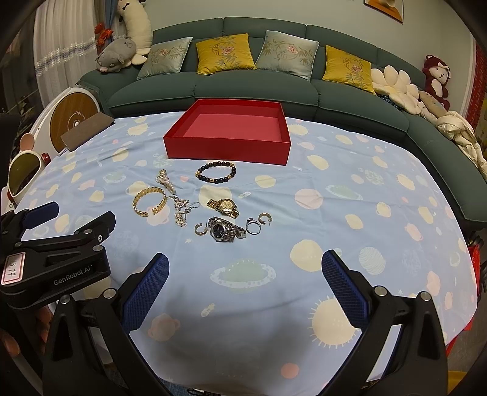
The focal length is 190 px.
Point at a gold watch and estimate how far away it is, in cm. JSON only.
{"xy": [225, 206], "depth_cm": 26.2}
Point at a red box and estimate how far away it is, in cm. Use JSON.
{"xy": [229, 129], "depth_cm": 44.2}
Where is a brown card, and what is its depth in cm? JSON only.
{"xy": [92, 128], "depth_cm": 47.4}
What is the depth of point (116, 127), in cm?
48.7
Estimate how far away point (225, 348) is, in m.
0.142
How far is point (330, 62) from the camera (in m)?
1.018
